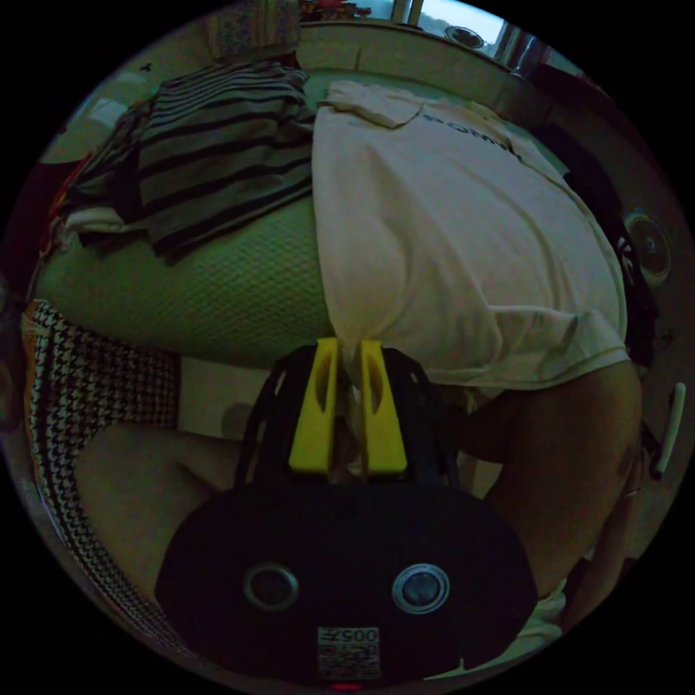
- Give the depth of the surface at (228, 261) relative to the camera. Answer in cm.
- About 17.9 centimetres.
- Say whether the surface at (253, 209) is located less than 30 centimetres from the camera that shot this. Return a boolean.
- True
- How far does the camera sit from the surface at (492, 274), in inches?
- About 7.0 inches.
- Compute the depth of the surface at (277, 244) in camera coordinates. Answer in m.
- About 0.181 metres.
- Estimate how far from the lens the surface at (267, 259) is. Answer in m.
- About 0.183 metres.
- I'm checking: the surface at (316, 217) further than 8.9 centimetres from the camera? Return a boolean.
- True
